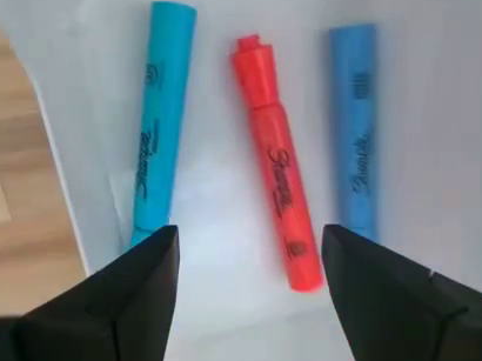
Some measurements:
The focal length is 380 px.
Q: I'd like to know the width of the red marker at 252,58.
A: 1.5 cm.
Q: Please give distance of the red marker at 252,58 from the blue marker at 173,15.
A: 3.5 cm.
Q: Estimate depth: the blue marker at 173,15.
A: 14.4 cm.
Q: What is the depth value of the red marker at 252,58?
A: 15.4 cm.
